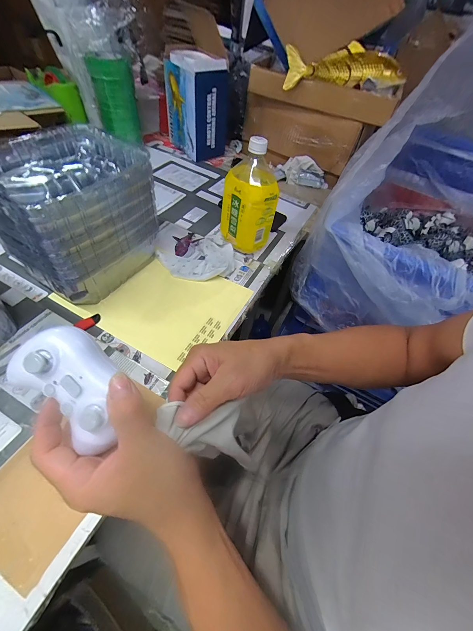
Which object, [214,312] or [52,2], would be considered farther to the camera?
[52,2]

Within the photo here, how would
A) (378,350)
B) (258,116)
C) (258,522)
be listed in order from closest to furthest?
(378,350)
(258,522)
(258,116)

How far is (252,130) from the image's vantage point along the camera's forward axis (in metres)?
0.823

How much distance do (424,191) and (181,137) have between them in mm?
944

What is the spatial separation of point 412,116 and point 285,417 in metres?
0.841

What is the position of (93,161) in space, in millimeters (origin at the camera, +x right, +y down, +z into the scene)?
(-219, -235, 403)

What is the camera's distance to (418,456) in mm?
199

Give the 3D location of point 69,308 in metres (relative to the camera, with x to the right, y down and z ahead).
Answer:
(-0.275, -0.011, 0.433)

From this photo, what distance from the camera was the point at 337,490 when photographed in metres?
0.255

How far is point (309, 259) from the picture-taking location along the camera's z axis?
0.597 metres

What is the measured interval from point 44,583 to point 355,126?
0.986m

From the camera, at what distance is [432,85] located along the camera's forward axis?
0.648m

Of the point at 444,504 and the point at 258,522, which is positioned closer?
the point at 444,504

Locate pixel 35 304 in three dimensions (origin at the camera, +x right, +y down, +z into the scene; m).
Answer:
(-0.331, -0.018, 0.433)

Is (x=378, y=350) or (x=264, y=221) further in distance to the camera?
(x=264, y=221)

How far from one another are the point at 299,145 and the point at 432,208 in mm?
673

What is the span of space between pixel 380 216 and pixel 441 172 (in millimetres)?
232

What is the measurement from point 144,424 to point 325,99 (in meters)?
0.808

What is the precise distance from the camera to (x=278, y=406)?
0.527 metres

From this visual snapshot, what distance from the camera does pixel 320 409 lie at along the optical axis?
0.522 meters

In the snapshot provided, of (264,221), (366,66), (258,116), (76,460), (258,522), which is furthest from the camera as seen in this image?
(258,116)

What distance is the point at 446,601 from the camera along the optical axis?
0.462ft

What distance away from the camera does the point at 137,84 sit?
83.3 cm
